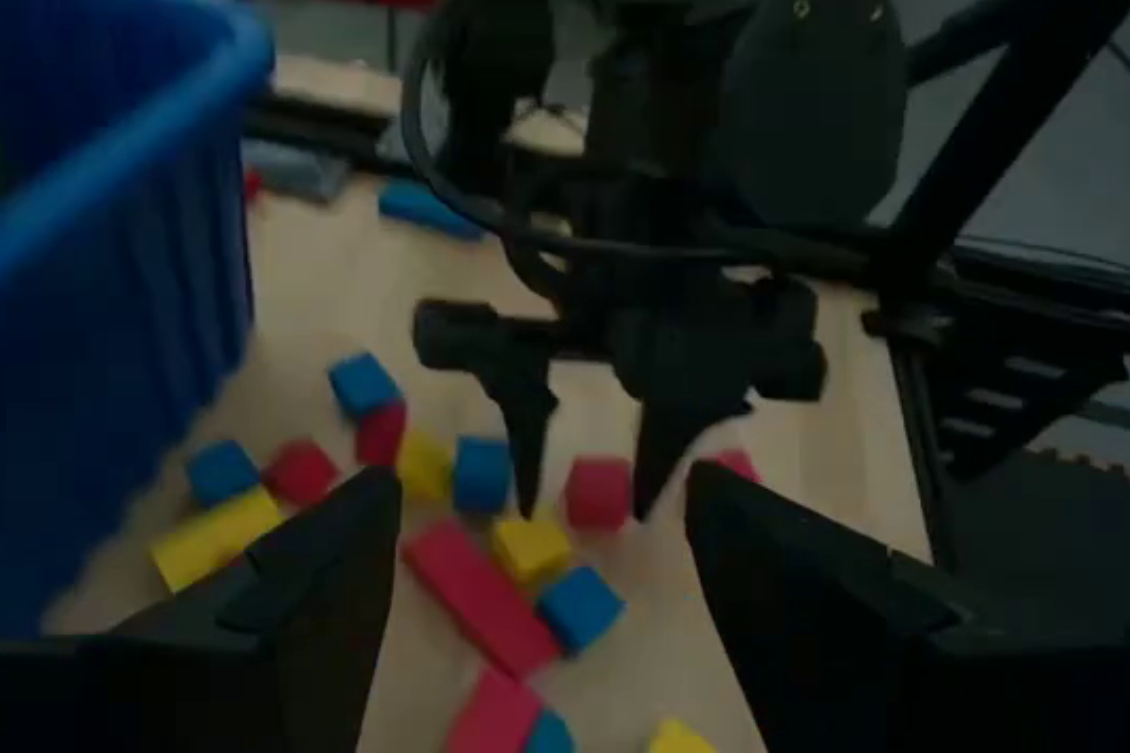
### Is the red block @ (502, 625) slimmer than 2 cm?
No

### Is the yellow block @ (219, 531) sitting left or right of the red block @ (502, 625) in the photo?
left

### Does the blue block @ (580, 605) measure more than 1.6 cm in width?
Yes

